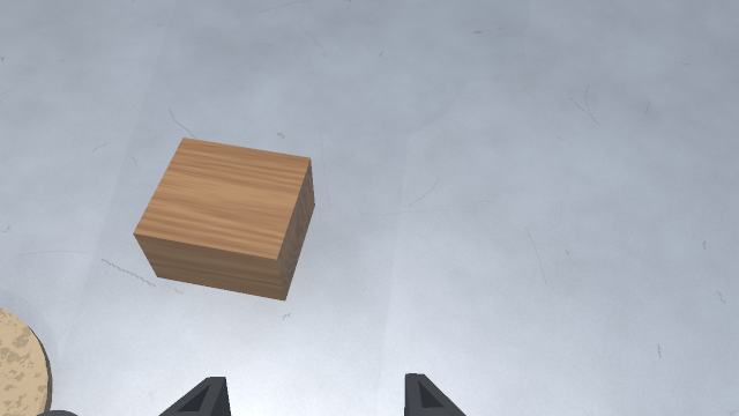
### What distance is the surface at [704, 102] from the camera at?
0.291 m

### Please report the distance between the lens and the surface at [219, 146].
0.226 m

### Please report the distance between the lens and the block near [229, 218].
0.206 m

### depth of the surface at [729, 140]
0.276 m

